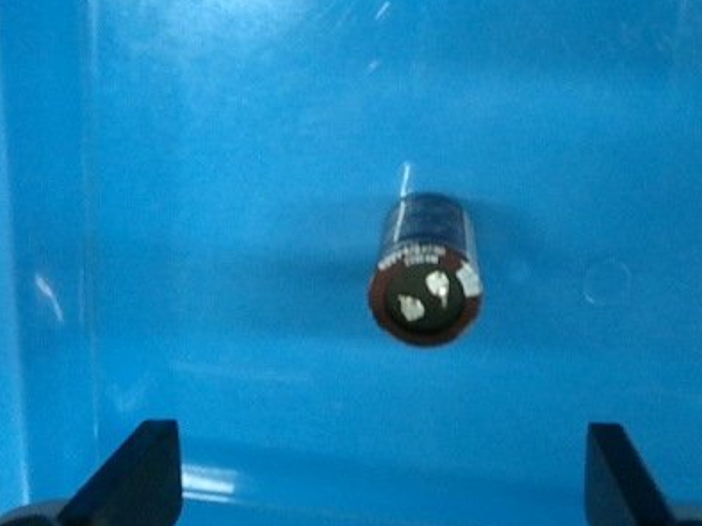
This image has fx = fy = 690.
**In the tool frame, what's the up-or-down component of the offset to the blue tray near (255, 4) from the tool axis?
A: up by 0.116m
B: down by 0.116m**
A

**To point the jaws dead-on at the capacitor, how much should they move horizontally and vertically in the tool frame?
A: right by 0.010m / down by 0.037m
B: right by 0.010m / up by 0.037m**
B

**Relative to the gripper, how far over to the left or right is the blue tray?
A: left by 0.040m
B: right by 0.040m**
A

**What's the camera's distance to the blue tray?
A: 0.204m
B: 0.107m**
A

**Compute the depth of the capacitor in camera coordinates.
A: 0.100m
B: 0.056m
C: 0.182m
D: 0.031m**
C

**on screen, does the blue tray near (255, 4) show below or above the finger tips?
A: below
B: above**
B

